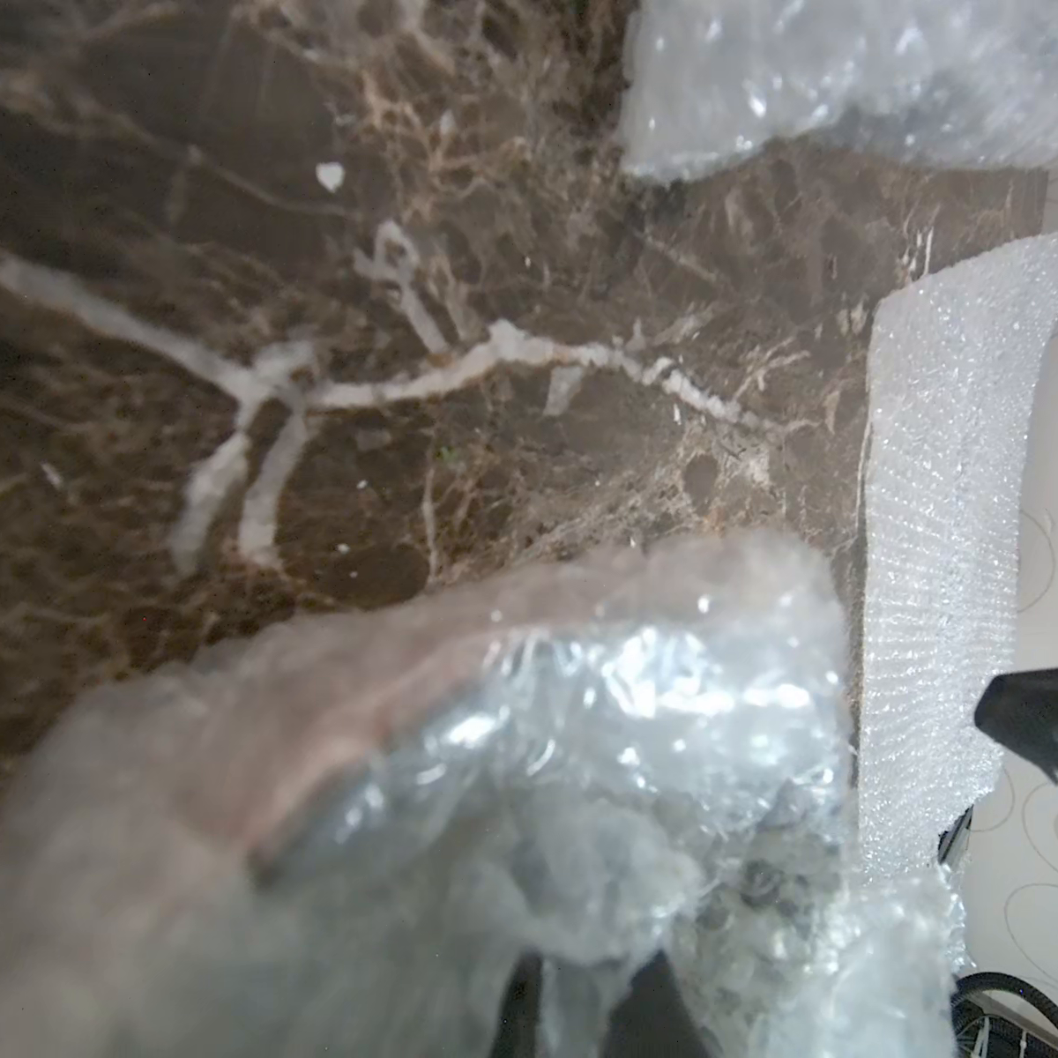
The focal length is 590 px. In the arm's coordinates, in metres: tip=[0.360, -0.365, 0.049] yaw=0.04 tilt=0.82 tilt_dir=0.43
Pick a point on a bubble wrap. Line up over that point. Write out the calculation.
Bubble wrap: pixel (719, 63)
Where the gripper would land: (442, 774)
Gap right in the image: about 0.020 m
Gap up in the image: about 0.110 m
Image right, in the arm's axes = (cos(yaw), sin(yaw)) = (cos(0.04), sin(0.04)) = (0.999, 0.040)
Image up, in the arm's axes = (-sin(yaw), cos(yaw)) = (-0.040, 0.999)
Move = gap right * image right + gap up * image up = 0.020 * (0.999, 0.040) + 0.110 * (-0.040, 0.999) = (0.016, 0.111) m
Target = tip + move = (0.360, -0.365) + (0.016, 0.111) = (0.376, -0.254) m
Length of the move = sqrt(0.016^2 + 0.111^2) = 0.112 m
Lined up before the move (within 0.02 m)? 0.112 >= 0.02, so no
